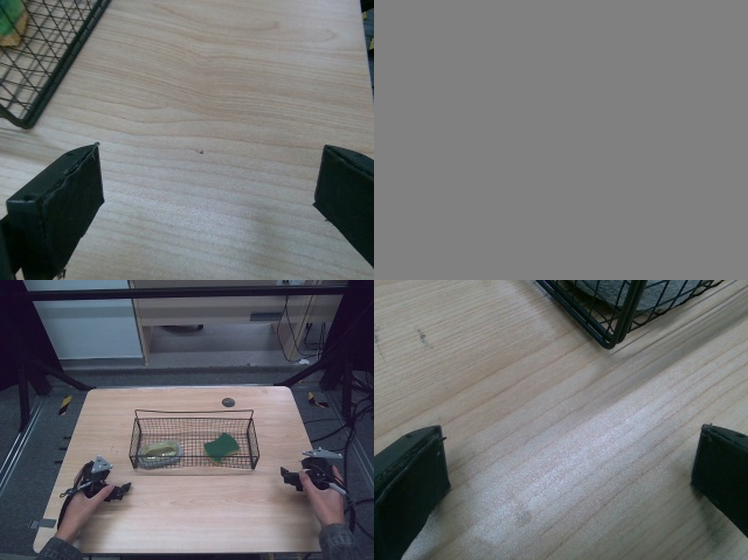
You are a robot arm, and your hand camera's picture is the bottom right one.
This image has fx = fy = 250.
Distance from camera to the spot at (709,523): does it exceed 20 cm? nope
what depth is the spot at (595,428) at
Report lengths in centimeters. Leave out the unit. 10.8
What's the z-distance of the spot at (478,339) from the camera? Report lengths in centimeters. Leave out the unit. 12.7
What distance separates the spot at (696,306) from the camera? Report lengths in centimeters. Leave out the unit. 14.5
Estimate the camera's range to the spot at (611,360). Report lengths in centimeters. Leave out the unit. 12.6
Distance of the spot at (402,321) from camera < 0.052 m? nope
